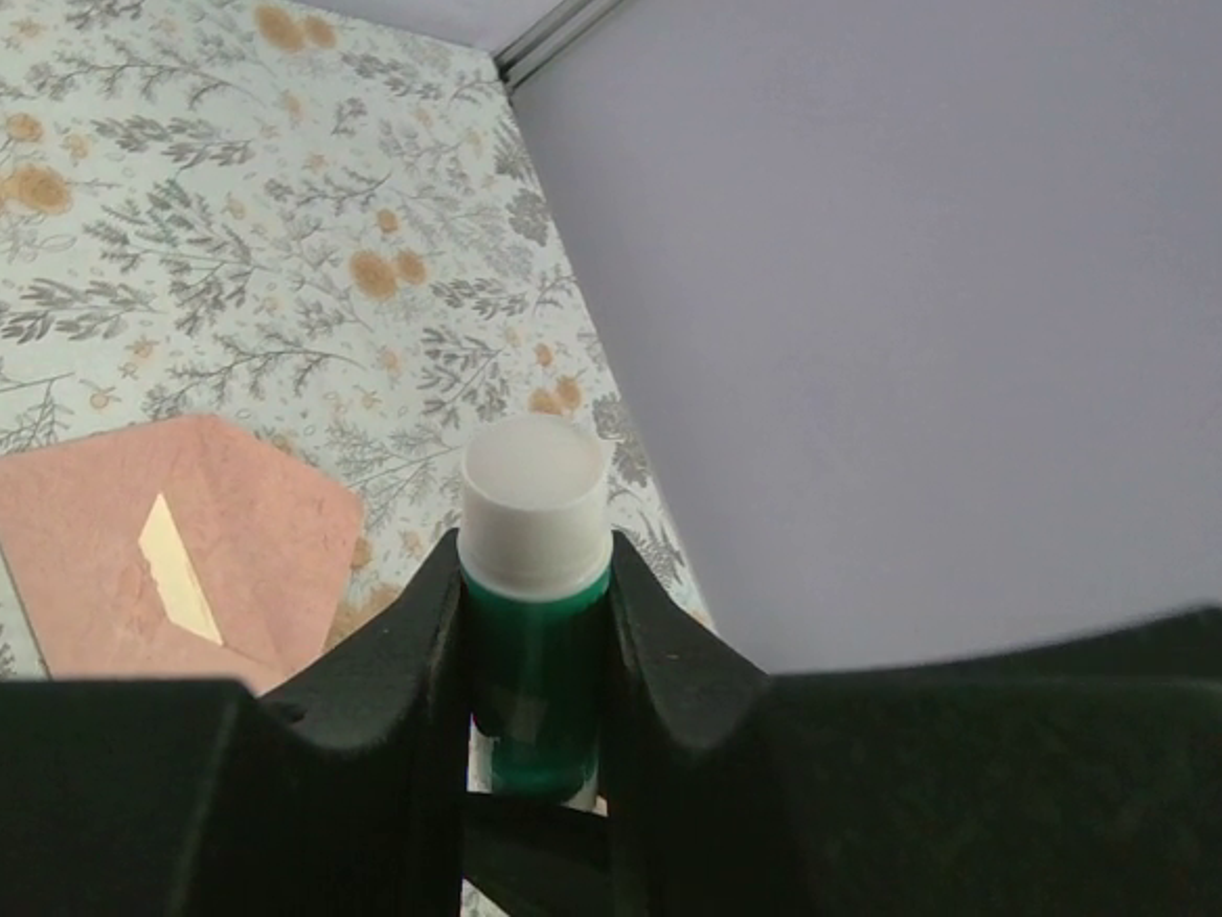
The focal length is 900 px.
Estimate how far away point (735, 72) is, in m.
0.794
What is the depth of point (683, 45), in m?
0.818
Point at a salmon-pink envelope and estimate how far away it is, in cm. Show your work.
Location: (172, 530)
Opposite edges: (21, 600), (361, 521)
Size in the image = √((361 - 21)² + (600 - 521)²) = 349 px
Physical size ≈ 19.3 cm
Distance = focal length · physical size / size in the image = 900 · 19.3 / 349 = 49.8 cm
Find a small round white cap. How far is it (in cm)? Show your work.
Location: (536, 541)
Opposite edges: (535, 415), (535, 599)
Size in the image = 599 - 415 = 184 px
Physical size ≈ 2.2 cm
Distance = focal length · physical size / size in the image = 900 · 2.2 / 184 = 10.8 cm
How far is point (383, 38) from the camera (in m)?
0.757
